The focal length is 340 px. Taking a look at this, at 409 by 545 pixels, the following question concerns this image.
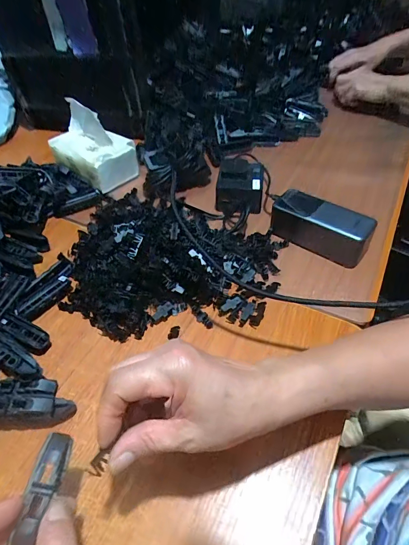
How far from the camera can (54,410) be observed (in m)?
0.32

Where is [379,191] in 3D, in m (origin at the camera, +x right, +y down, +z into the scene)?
(0.305, -0.140, 0.593)

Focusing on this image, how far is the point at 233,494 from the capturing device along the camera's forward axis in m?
0.28

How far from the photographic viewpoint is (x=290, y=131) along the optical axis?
0.71 metres

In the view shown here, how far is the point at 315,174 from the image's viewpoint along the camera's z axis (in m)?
0.62

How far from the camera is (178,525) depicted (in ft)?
0.90

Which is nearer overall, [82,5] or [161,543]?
[161,543]

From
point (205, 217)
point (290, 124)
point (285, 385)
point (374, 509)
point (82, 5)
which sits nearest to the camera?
point (285, 385)

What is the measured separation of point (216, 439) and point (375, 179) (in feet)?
1.78

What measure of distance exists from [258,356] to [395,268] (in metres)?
0.69

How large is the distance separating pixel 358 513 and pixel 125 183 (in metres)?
0.56

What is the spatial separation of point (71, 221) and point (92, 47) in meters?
0.35

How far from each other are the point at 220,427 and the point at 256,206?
0.36m

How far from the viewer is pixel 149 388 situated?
0.717ft

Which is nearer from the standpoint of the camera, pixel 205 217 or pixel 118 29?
pixel 205 217

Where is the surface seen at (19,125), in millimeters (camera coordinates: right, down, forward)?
(-437, -348, 807)

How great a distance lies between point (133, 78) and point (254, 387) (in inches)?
25.56

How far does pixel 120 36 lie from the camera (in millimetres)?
612

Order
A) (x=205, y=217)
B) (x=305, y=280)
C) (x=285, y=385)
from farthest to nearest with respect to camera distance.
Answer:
(x=205, y=217)
(x=305, y=280)
(x=285, y=385)

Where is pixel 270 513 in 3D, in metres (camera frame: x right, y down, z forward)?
(0.053, 0.194, 0.275)

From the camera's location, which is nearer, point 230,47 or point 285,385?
point 285,385

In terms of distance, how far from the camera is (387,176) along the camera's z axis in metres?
0.59

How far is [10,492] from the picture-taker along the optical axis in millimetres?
295
